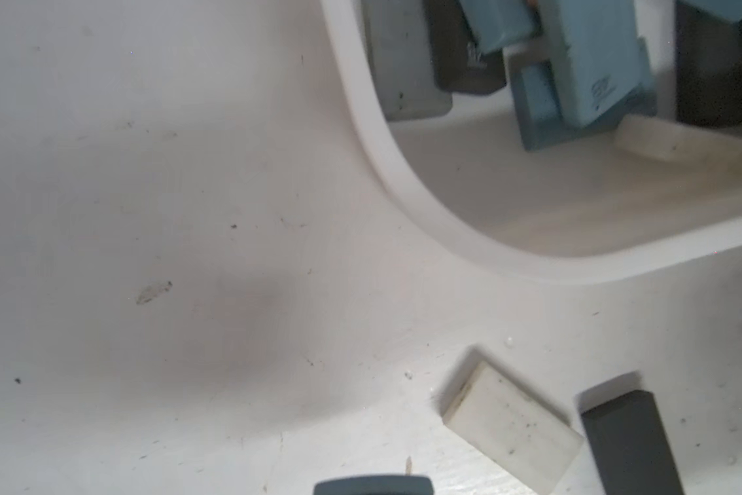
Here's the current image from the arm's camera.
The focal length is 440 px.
How long is the white eraser at (500, 421) from one end to the other in millimeters? 46 millimeters
Hey, how wide's the white eraser at (500, 421) in millimeters? 24 millimeters
If I'm looking through this camera, how far away is the dark eraser at (627, 435) in millimeters? 155 millimeters
